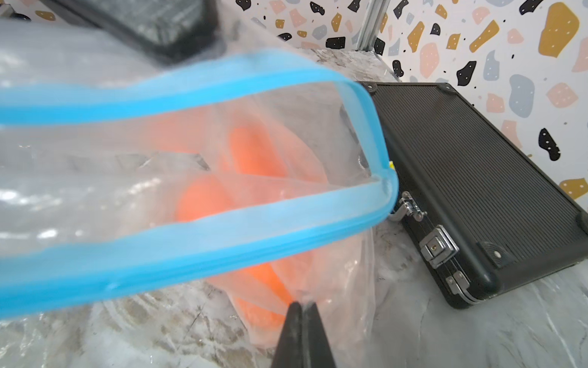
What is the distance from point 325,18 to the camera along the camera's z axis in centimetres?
60.2

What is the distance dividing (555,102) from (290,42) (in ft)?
1.713

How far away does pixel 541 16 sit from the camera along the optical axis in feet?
1.077

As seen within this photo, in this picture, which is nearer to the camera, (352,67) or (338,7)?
(352,67)

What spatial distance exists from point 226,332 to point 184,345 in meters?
0.031

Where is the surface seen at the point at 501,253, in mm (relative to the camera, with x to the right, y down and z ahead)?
(189, 58, 228)

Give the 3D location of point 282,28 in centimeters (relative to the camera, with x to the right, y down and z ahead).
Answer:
(-2.7, -34.8, 59.4)

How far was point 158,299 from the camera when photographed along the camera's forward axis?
220 millimetres

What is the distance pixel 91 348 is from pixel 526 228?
397 mm

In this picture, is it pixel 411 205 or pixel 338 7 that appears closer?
pixel 411 205

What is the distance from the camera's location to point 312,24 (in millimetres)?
605

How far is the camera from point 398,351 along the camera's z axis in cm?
22.7

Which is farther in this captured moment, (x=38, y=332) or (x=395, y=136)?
(x=395, y=136)

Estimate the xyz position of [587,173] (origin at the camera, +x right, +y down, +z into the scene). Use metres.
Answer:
(0.374, -0.012, 0.310)

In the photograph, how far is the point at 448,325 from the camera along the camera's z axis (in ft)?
0.810

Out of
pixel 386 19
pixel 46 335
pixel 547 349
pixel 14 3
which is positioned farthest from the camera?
pixel 386 19

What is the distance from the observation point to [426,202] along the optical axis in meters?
0.263

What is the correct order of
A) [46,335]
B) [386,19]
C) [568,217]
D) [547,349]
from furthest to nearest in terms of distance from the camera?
[386,19] > [568,217] > [547,349] > [46,335]

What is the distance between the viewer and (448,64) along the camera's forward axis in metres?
0.465

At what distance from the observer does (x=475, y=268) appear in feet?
0.734

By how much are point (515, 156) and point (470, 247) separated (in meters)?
0.191

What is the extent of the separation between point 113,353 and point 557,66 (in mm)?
564

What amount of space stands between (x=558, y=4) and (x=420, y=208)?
12.79 inches
